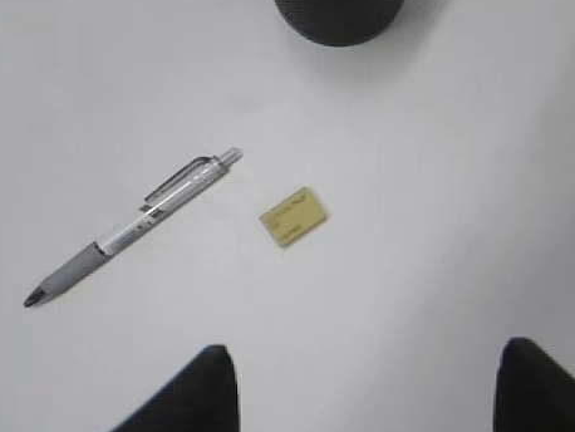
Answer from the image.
Relative move from jaws to the bottle? I need it in millimetres.
Answer:
12 mm to the left, 57 mm up, 238 mm forward.
Relative to the gripper, is the eraser at (300, 214) on the left? Return a boolean.
Answer:
True
Which way should I jog the tool to line it up with the pen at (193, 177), left or right?
Answer:
Left.
Would a 540 mm advance of the TCP along its approach vector fall short of the pen? Return a boolean.
Answer:
False
How far is the eraser at (300, 214) in front of your fingers, counting only the gripper's forward direction? I need it in millimetres.
Answer:
227 mm.
